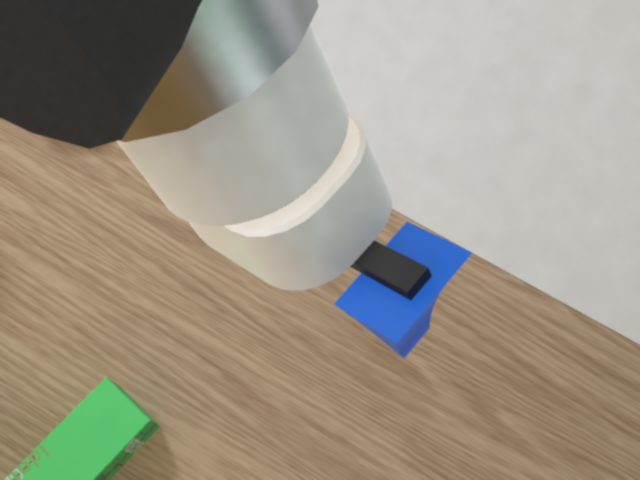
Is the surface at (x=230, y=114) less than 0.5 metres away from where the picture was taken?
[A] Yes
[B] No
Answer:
[A]
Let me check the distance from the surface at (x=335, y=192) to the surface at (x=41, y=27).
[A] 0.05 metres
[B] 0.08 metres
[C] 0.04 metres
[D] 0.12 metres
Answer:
[D]
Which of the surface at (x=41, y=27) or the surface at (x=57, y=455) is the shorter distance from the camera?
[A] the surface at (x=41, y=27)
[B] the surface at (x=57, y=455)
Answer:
[A]
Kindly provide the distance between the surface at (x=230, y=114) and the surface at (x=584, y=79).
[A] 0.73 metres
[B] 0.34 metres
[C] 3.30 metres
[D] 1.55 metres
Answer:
[D]
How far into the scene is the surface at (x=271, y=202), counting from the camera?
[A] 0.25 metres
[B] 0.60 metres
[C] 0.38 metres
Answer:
[A]
